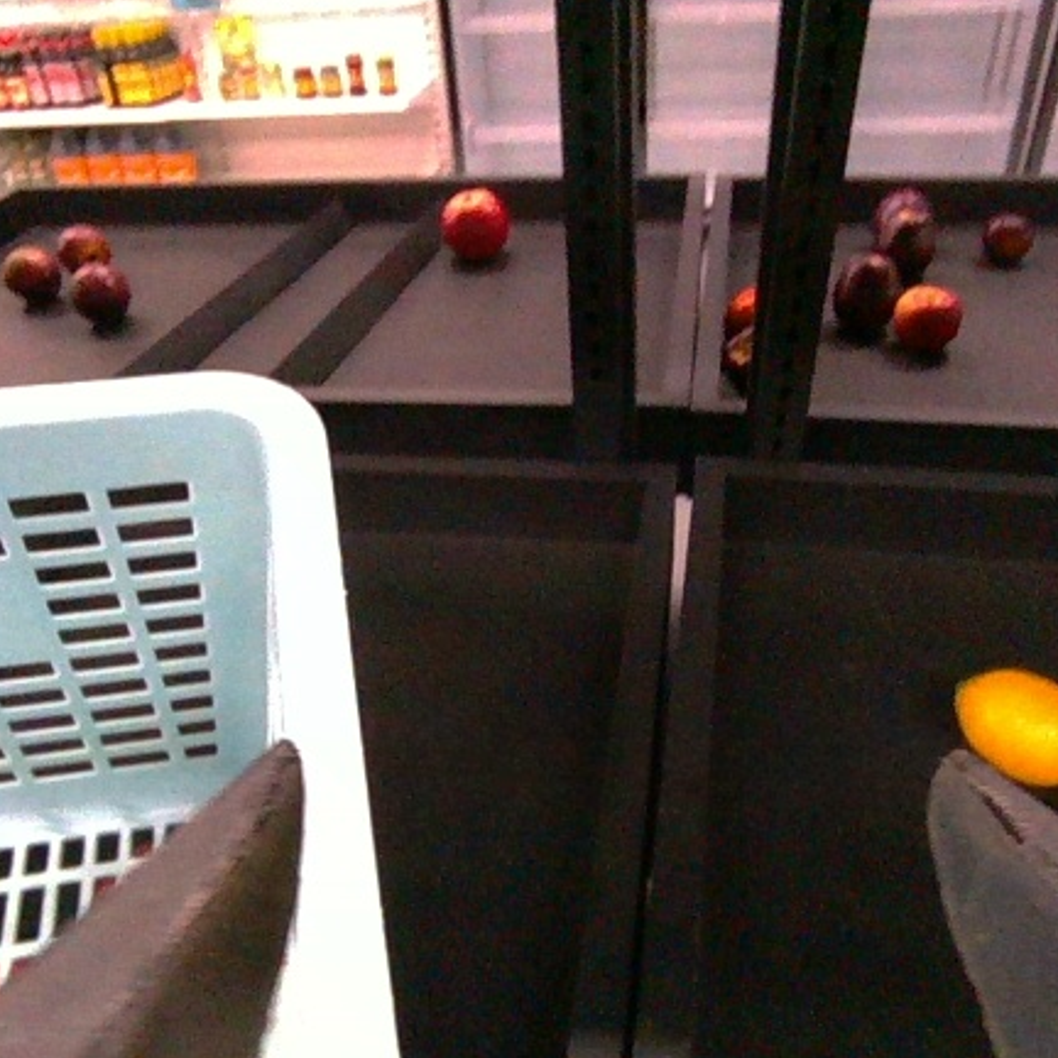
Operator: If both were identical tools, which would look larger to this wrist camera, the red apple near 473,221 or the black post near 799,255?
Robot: The black post
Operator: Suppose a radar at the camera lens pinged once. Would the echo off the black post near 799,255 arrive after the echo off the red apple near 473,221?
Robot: No
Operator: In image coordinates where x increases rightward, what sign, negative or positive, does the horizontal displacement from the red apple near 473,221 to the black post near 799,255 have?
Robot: Positive
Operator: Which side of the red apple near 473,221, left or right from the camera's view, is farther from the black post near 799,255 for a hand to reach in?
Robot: Left
